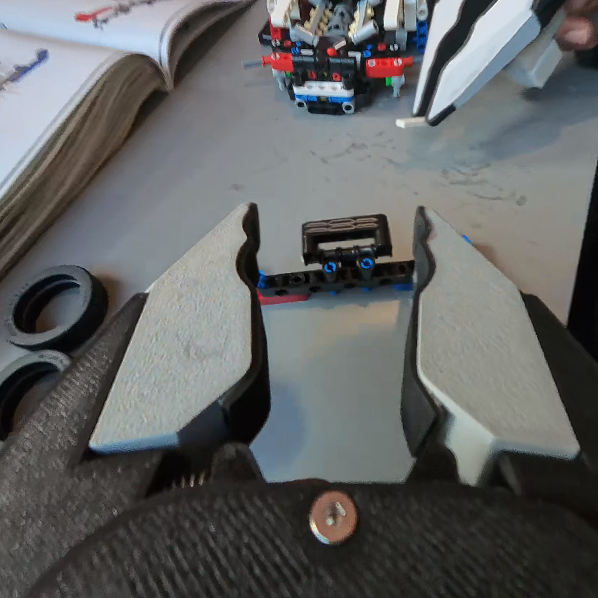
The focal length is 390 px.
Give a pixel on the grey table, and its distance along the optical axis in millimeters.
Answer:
[199,161], 246 millimeters

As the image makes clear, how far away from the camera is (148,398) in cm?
7.5

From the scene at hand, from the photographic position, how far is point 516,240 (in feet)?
0.607

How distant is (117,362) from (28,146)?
0.204m

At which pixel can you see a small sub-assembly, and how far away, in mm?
(338, 264), 174 mm

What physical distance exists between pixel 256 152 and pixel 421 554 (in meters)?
0.231

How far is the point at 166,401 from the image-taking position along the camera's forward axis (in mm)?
74

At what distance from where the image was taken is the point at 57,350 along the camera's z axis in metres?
0.197

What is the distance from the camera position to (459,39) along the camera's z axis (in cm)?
18.4

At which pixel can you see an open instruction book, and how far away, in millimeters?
(23,105), 236 millimeters

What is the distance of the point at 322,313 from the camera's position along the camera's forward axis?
0.188 m

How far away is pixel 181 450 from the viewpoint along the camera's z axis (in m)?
0.069

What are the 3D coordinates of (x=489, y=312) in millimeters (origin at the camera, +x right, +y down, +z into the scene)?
(43, 2, 84)

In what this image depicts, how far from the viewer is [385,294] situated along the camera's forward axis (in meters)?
0.186

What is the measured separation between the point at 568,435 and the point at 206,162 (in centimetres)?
23.5

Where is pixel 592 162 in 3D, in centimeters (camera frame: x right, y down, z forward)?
(16.6, -7.7, 19.5)
